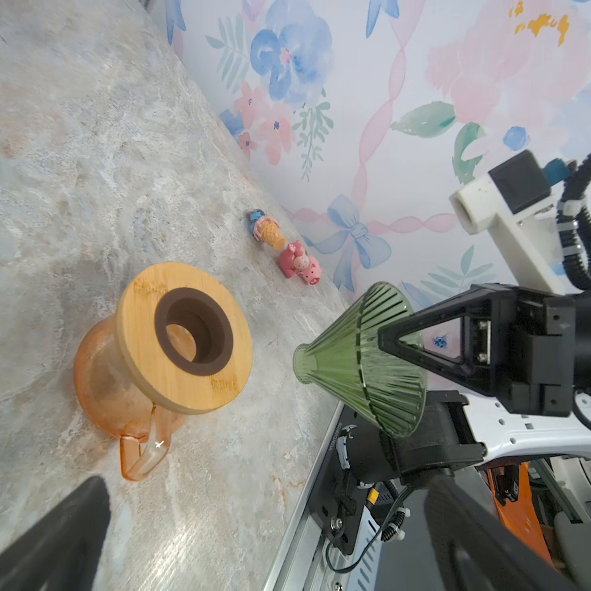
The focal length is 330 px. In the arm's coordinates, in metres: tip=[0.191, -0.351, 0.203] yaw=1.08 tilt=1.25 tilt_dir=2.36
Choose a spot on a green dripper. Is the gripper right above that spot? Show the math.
Green dripper: pixel (333, 366)
Where the gripper would land: (67, 550)
Offset right in the image ≈ 0.109 m
Offset up in the image ≈ 0.099 m
Image right, in the arm's axes = (cos(yaw), sin(yaw)) = (cos(1.08), sin(1.08)) = (0.471, 0.882)
Image up, in the arm's axes = (-sin(yaw), cos(yaw)) = (-0.882, 0.471)
Move = offset right × image right + offset up × image up = 0.109 × (0.471, 0.882) + 0.099 × (-0.882, 0.471) = (-0.036, 0.143) m
New position = tip + move = (0.191, -0.351) + (-0.036, 0.143) = (0.155, -0.208) m
Length of the move = √((-0.036)² + 0.143²) = 0.147 m
Lined up (within 0.02 m)? 0.147 ≥ 0.02, so no
